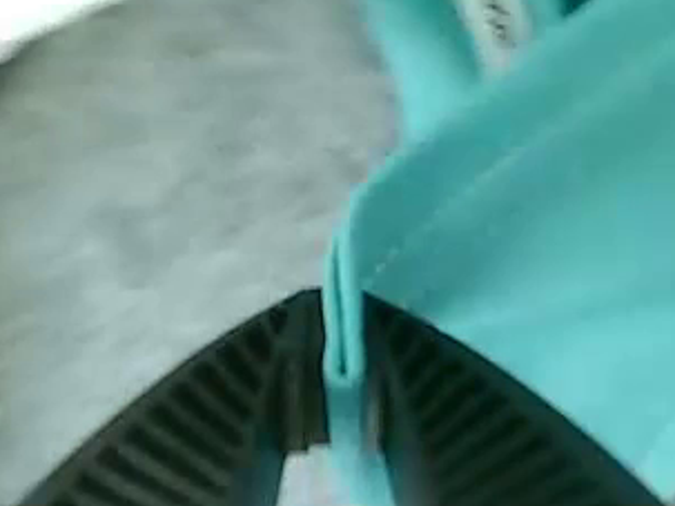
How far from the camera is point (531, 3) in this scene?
0.576ft

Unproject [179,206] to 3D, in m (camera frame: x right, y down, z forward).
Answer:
(-0.035, -0.010, 0.225)

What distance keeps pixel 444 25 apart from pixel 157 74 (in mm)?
67

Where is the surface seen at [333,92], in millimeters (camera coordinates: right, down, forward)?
(-1, -33, 207)

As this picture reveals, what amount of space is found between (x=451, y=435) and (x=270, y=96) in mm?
118

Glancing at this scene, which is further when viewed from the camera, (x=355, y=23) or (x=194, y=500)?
(x=355, y=23)

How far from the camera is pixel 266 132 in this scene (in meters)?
0.21

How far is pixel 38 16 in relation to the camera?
0.580ft

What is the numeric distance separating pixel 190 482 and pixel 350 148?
12.0 centimetres

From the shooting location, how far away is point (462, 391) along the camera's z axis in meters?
0.12

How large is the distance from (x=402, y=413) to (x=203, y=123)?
11.8 centimetres

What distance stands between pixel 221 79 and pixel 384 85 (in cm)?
3.5

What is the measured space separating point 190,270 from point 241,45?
5.4cm

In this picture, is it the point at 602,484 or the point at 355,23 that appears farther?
the point at 355,23

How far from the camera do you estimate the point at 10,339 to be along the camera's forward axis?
248 mm

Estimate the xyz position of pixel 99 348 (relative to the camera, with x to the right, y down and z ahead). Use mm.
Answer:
(-56, 22, 244)

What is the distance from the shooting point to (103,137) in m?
0.22

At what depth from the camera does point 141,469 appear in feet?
0.33

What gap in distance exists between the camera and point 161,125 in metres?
0.22

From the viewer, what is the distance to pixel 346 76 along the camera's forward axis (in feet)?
0.67
